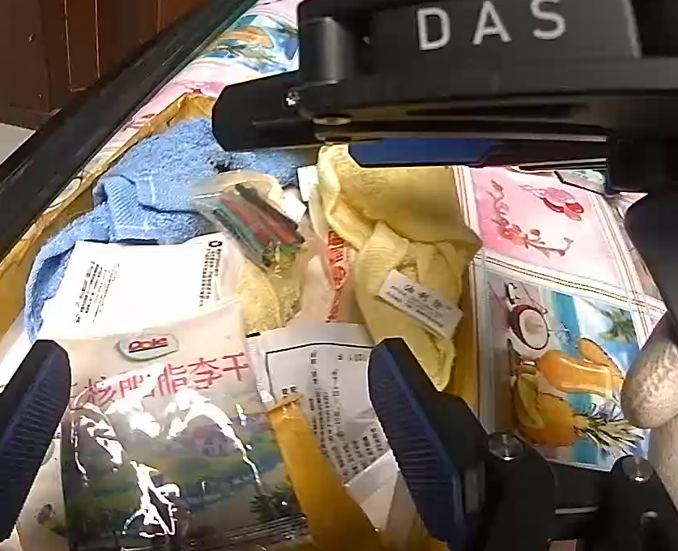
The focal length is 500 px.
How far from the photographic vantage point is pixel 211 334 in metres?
0.15

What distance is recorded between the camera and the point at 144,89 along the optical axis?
0.36 m

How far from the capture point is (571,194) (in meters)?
0.41

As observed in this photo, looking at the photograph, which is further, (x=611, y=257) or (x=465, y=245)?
(x=611, y=257)

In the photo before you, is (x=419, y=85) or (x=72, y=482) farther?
(x=72, y=482)

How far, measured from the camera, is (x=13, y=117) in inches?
54.29

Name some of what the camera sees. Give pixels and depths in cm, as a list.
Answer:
- blue towel (155,186): 21.0 cm
- yellow towel (398,243): 21.1 cm
- Dole snack packet (163,454): 12.9 cm

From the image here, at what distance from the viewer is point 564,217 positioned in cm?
38.4

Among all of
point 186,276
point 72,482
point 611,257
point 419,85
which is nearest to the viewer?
point 419,85

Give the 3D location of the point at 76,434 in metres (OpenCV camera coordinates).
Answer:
(-0.074, 0.049, 0.128)

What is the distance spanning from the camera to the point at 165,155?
8.83 inches

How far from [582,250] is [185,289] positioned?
0.31 metres

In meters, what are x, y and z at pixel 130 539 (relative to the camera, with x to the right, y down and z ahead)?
(-0.052, 0.076, 0.117)

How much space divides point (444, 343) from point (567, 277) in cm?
18.6

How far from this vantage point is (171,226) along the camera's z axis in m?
0.21

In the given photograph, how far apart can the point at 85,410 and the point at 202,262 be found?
7.9cm

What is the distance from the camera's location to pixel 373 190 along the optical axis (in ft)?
0.72

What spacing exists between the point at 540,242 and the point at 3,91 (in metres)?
1.68
